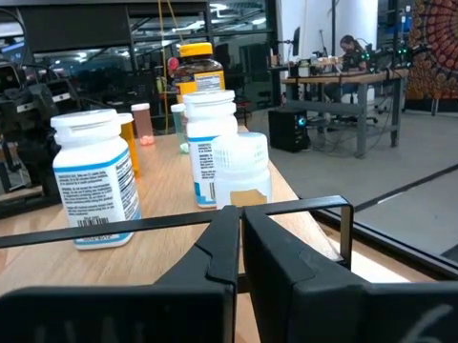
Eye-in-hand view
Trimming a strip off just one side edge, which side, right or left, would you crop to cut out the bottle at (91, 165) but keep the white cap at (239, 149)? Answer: left
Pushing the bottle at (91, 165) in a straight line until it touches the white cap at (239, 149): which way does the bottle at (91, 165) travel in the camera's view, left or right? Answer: right
